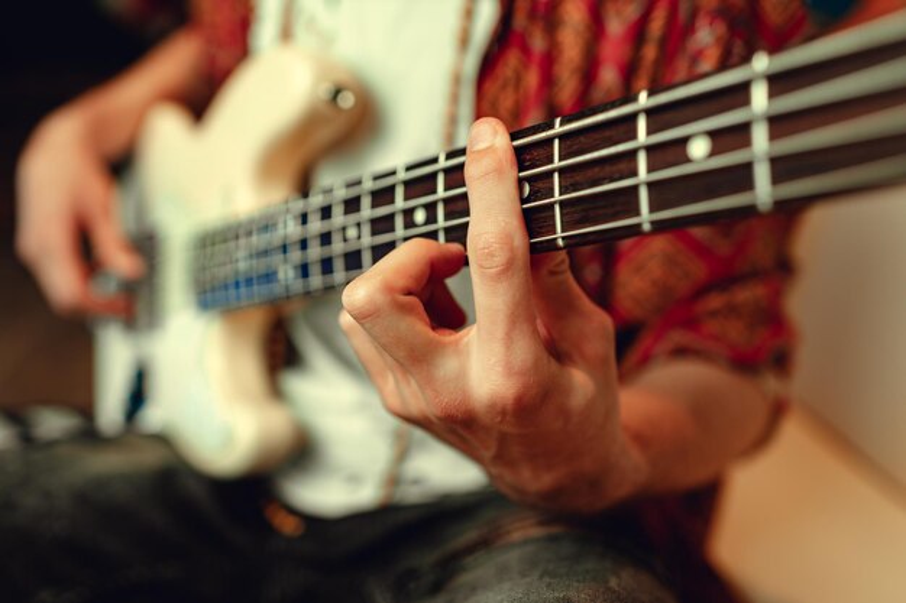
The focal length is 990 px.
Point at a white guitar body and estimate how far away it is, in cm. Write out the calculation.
Pixel: (194, 200)
Opposite edges: (180, 451), (269, 52)
Apparent span = sqrt((269 - 180)^2 + (451 - 52)^2) = 409 px
Actual span: about 32.0 cm
Depth = focal length * actual span / apparent span = 990 * 32.0 / 409 = 77.5 cm
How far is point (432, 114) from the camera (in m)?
0.66
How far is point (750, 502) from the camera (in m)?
1.02
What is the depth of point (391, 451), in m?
0.70
